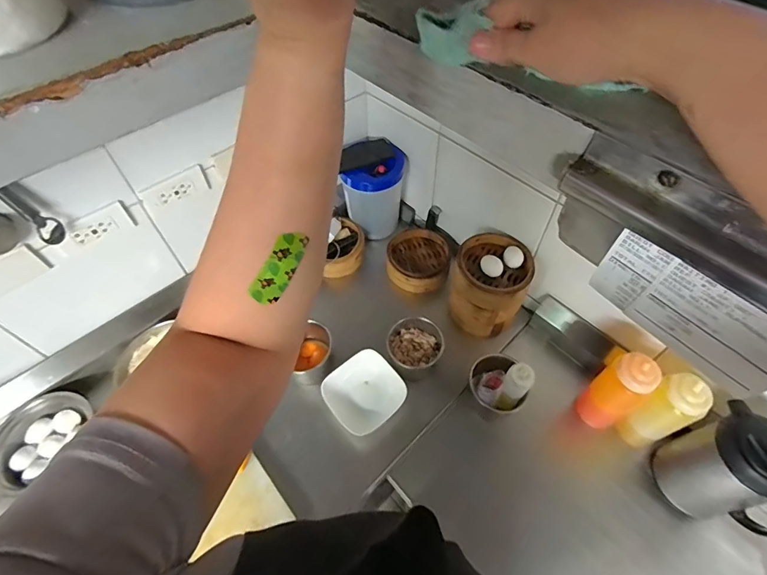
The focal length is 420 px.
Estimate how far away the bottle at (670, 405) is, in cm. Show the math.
Edge pixels: (699, 376), (630, 446)
Physical span ≈ 18.3 cm
Span in the image = sqrt((699 - 630)^2 + (446 - 376)^2) = 98 px
Distance = focal length * physical span / span in the image = 420 * 18.3 / 98 = 78.4 cm
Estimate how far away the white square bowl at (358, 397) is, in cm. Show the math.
Edge pixels: (334, 417), (393, 368)
Physical span ≈ 16.6 cm
Span in the image = sqrt((393 - 334)^2 + (417 - 368)^2) = 77 px
Distance = focal length * physical span / span in the image = 420 * 16.6 / 77 = 90.5 cm
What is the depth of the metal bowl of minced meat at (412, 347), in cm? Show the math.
Edge pixels: (386, 344), (444, 344)
Physical span ≈ 13.3 cm
Span in the image = 444 - 386 = 58 px
Distance = focal length * physical span / span in the image = 420 * 13.3 / 58 = 96.3 cm
